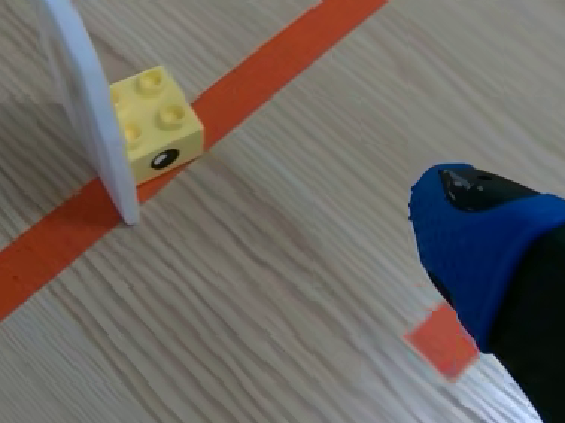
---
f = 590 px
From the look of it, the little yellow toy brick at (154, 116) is 192 mm from the camera.
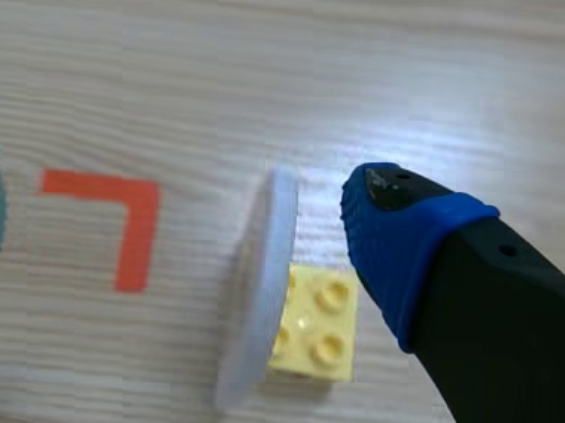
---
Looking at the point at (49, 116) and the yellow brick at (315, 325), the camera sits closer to the yellow brick at (315, 325).
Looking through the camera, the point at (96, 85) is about 215 mm away.
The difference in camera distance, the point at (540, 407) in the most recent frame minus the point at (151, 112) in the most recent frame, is -133 mm.
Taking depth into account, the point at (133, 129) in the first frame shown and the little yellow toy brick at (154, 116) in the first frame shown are 8 mm apart.
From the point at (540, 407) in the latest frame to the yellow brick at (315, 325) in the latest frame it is 101 mm.
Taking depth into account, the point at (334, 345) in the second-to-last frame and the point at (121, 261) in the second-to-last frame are 75 mm apart.
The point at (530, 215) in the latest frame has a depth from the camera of 224 mm.
